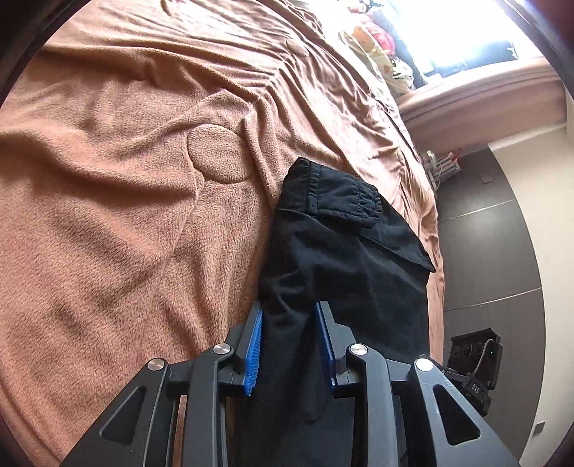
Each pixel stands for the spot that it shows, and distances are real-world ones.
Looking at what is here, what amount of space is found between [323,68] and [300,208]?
37.8 cm

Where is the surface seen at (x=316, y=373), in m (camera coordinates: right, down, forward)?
(0.015, 0.068, 0.105)

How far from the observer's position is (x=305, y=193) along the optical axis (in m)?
0.151

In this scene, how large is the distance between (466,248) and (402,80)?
1289 mm

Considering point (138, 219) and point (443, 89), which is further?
point (443, 89)

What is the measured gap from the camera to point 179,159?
4.35 inches

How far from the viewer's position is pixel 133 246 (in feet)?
0.272

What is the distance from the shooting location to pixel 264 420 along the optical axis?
0.282 ft

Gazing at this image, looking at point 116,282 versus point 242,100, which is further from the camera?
point 242,100

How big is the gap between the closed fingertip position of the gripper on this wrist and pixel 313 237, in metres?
0.044

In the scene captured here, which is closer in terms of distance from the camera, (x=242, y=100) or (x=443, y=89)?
(x=242, y=100)

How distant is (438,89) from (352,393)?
1.757m

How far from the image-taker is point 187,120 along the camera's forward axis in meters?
0.117

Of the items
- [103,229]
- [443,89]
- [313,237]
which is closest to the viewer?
[103,229]

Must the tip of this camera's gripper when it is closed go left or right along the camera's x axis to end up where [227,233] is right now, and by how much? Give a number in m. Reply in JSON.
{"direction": "left", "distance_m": 0.035}

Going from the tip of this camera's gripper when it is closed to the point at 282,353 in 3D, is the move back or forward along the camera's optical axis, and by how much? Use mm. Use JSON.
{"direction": "back", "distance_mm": 29}

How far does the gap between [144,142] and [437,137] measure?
1899 mm

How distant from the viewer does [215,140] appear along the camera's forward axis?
5.21 inches

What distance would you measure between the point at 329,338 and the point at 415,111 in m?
1.728

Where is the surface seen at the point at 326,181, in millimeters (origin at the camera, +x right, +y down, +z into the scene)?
(29, -49, 158)

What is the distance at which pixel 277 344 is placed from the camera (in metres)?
0.104

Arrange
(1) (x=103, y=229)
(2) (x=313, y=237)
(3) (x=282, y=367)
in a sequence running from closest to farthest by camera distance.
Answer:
(1) (x=103, y=229)
(3) (x=282, y=367)
(2) (x=313, y=237)

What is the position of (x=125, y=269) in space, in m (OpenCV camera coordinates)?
(-0.072, 0.010, 0.079)

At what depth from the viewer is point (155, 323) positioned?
0.084m

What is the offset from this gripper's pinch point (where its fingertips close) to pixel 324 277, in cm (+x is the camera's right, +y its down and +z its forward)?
(2.2, -1.7, 0.1)

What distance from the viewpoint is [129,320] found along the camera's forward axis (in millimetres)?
76

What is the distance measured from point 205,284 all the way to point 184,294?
0.012 m
